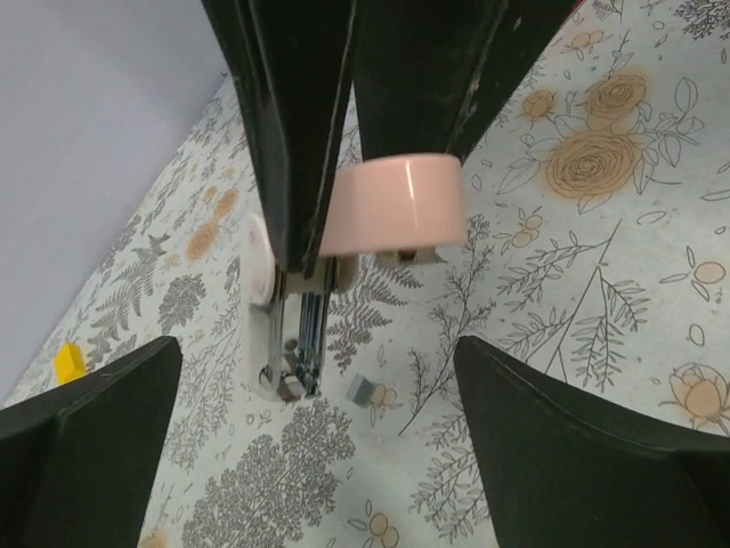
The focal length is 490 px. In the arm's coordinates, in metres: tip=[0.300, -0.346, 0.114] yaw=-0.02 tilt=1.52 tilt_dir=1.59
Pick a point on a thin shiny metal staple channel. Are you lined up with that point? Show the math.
Thin shiny metal staple channel: pixel (292, 330)
Going straight down, the gripper lands at: (320, 340)
Gap right in the image: about -0.002 m
Gap up in the image: about -0.001 m
Image right, in the arm's axes = (cos(yaw), sin(yaw)) = (cos(-0.02), sin(-0.02)) = (1.000, -0.020)
Image up, in the arm's axes = (-sin(yaw), cos(yaw)) = (0.020, 1.000)
Move = gap right * image right + gap up * image up = -0.002 * (1.000, -0.020) + (-0.001) * (0.020, 1.000) = (-0.002, -0.001) m
Target = tip + move = (0.300, -0.346) + (-0.002, -0.001) = (0.298, -0.347) m
Distance to move = sqrt((-0.002)^2 + (-0.001)^2) = 0.002 m
Lined up (within 0.02 m)? 0.002 < 0.02, so yes
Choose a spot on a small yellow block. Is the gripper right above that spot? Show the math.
Small yellow block: pixel (70, 363)
Going straight down, the gripper lands at: (320, 340)
Gap right in the image: about -0.371 m
Gap up in the image: about 0.140 m (as if seen from straight overhead; perspective puts the point's pixel below the landing spot)
Image right, in the arm's axes = (cos(yaw), sin(yaw)) = (cos(-0.02), sin(-0.02)) = (1.000, -0.020)
Image up, in the arm's axes = (-sin(yaw), cos(yaw)) = (0.020, 1.000)
Move = gap right * image right + gap up * image up = -0.371 * (1.000, -0.020) + 0.140 * (0.020, 1.000) = (-0.368, 0.147) m
Target = tip + move = (0.300, -0.346) + (-0.368, 0.147) = (-0.068, -0.199) m
Distance to move = sqrt((-0.368)^2 + 0.147^2) = 0.396 m
Lined up (within 0.02 m)? 0.396 >= 0.02, so no
